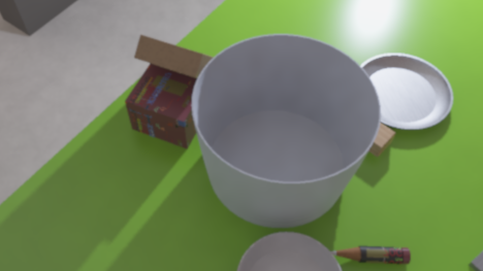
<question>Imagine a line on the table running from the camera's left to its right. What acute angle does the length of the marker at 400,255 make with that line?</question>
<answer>1°</answer>
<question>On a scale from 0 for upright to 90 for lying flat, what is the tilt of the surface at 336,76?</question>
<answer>5°</answer>
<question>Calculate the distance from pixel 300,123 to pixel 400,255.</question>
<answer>21.6 cm</answer>
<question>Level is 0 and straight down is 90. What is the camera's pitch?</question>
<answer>56°</answer>
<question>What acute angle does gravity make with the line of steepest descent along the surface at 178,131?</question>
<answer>0°</answer>
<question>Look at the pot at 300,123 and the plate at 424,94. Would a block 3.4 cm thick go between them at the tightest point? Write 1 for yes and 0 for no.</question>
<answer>1</answer>
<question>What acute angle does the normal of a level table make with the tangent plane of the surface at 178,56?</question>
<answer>50°</answer>
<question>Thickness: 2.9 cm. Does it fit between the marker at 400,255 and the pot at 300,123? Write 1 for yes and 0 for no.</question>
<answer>1</answer>
